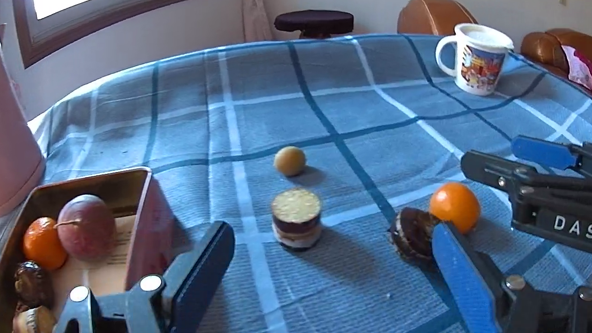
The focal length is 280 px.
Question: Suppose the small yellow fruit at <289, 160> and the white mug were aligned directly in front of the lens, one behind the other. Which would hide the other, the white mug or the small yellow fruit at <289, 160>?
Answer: the small yellow fruit

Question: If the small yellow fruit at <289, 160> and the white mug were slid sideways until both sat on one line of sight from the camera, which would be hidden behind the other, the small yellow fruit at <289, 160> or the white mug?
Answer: the white mug

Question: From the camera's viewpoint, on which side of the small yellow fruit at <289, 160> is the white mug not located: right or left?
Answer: left

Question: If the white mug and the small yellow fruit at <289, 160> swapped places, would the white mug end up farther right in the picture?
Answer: no

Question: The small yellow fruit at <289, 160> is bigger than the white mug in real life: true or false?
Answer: false

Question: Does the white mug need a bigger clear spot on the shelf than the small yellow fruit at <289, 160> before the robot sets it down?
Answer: yes

